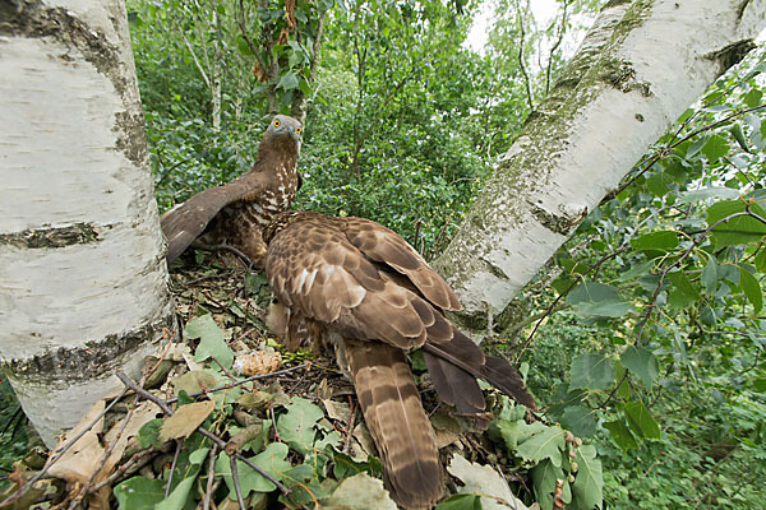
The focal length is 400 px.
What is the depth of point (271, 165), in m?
0.705
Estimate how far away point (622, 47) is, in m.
0.336
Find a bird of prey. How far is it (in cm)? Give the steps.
Location: (241, 199)
Edges: (167, 263), (301, 139)
Apparent size = √((301 − 167)² + (263 − 139)²) = 183 px
Actual size ≈ 29.0 cm
Depth = focal length × actual size ÷ apparent size = 400 × 29.0 ÷ 183 = 63.4 cm
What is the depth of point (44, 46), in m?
0.223
